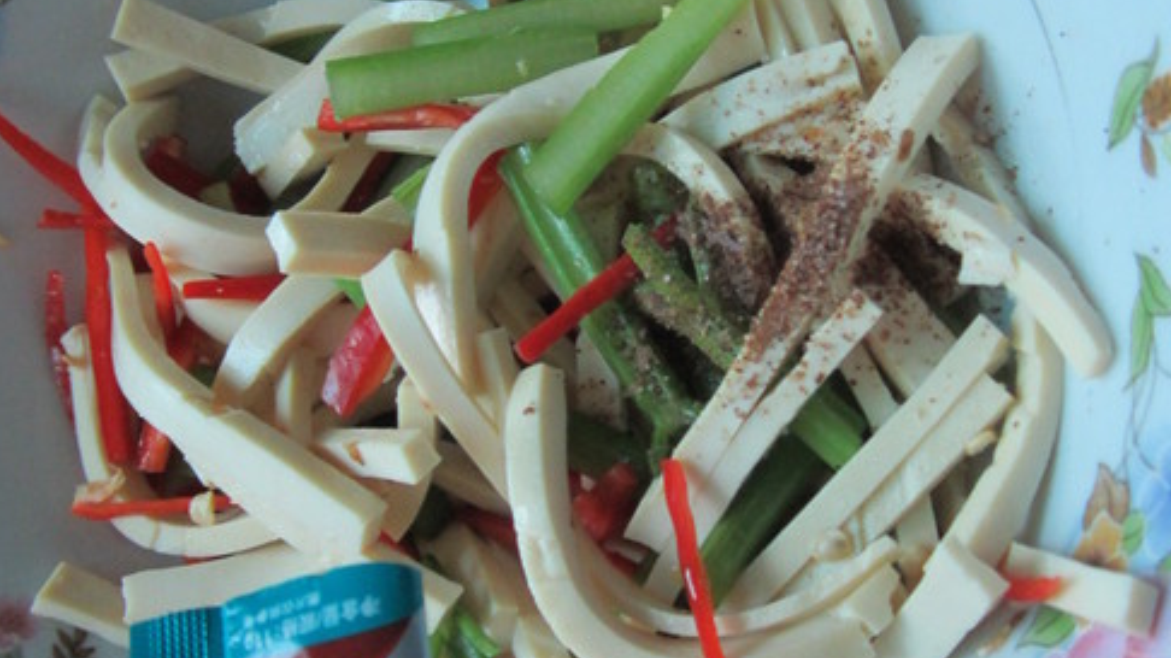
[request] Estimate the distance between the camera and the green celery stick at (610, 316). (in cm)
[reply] Roughly 31.0 cm
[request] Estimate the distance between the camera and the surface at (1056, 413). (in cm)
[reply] Roughly 29.4 cm
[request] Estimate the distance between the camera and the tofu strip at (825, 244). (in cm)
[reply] Roughly 29.7 cm
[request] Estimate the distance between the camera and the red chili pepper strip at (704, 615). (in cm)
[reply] Roughly 29.9 cm
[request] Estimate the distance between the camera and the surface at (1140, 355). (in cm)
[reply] Roughly 27.8 cm
